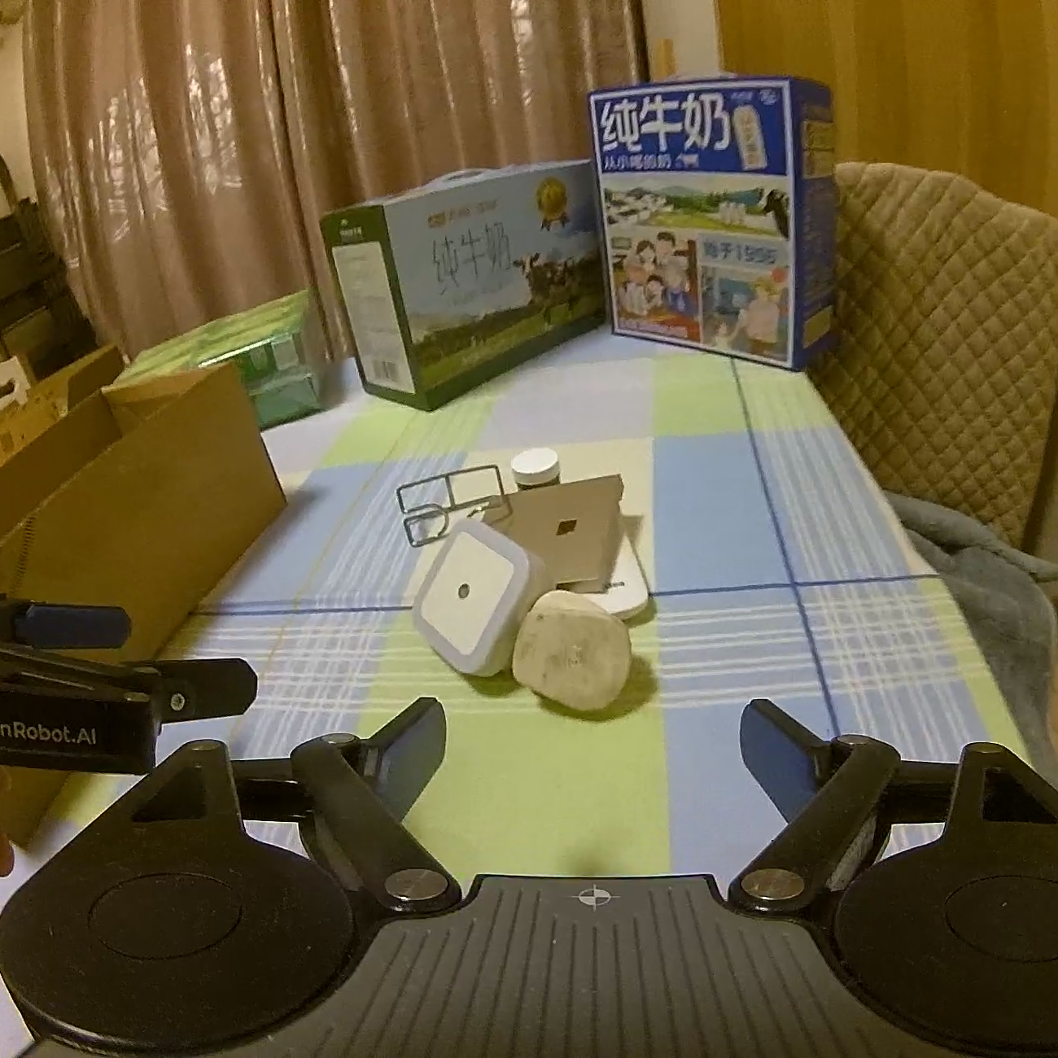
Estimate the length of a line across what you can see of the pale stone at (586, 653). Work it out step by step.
Real size ≈ 5.2 cm
Endpoints: (520, 626), (630, 672)
Size in the image = √((630 − 520)² + (672 − 626)²) = 119 px
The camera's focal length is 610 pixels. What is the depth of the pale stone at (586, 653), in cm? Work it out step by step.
Distance from the camera = focal length × real size / size in the image = 610 × 5.2 / 119 = 26.7 cm
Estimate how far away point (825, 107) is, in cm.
40.9
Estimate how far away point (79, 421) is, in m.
0.394
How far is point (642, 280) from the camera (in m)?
0.583
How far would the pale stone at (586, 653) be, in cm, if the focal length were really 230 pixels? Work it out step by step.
Distance from the camera = focal length × real size / size in the image = 230 × 5.2 / 119 = 10.1 cm
